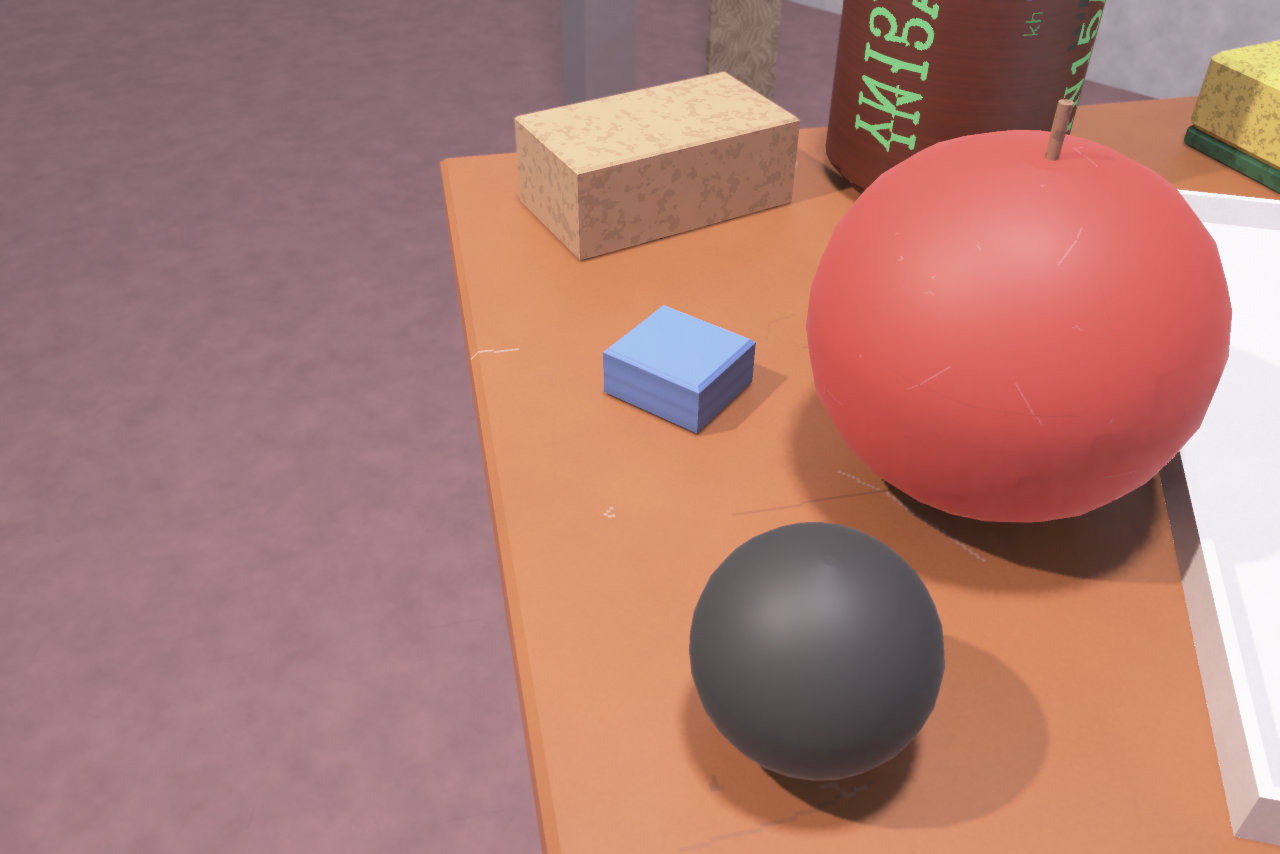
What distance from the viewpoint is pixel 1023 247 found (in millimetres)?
182

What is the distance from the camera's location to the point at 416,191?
2.326 m

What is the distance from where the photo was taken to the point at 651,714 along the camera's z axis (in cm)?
19.0

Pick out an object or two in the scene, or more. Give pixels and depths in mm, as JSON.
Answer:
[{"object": "ball", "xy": [817, 651], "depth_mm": 156}, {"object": "block", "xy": [679, 367], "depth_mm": 245}]

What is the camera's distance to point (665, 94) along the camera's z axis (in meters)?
0.326

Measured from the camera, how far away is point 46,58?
287.4 centimetres

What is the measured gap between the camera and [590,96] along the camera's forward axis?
176.5 centimetres

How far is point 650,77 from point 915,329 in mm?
2763

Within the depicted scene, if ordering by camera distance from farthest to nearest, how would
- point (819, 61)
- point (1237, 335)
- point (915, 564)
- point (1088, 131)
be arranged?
point (819, 61) → point (1088, 131) → point (1237, 335) → point (915, 564)

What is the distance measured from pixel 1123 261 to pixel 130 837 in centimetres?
127.2

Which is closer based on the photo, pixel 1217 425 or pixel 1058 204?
pixel 1058 204

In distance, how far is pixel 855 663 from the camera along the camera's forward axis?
0.156 m

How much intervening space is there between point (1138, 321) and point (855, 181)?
0.522ft

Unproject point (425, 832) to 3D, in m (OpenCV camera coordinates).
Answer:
(-0.231, 0.437, 1.194)

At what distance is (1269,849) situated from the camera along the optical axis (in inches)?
6.75

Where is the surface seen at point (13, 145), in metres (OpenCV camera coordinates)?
(-1.400, -0.629, 2.478)

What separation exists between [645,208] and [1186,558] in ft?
0.533

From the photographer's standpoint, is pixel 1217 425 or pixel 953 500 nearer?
pixel 953 500
